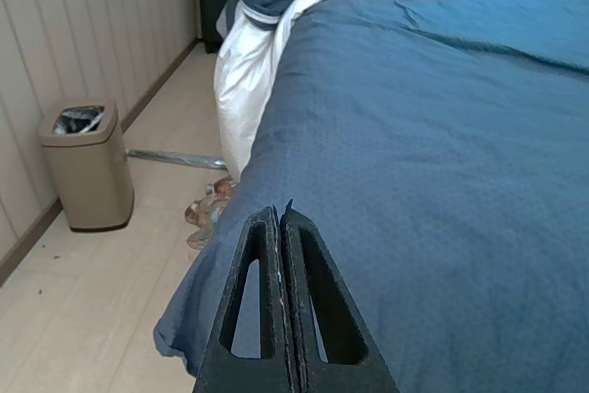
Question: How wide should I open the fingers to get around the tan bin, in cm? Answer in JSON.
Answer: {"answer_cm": 17.3}

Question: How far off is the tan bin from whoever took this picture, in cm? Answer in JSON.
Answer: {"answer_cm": 95.7}

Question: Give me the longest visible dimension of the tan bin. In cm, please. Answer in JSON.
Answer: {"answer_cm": 30.7}

